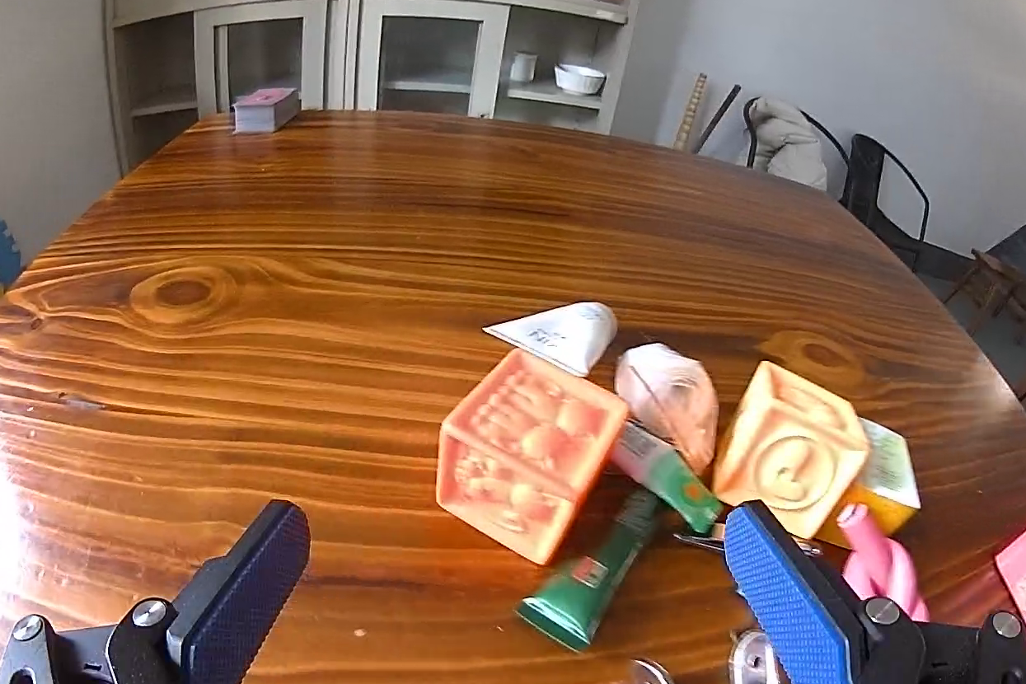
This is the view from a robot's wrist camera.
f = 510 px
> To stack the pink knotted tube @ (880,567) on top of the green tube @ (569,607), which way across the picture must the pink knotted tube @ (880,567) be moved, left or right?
Left.
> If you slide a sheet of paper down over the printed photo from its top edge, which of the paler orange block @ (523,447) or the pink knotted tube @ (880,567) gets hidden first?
The paler orange block.
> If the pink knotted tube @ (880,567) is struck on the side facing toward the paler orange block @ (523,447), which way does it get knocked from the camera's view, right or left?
Right.
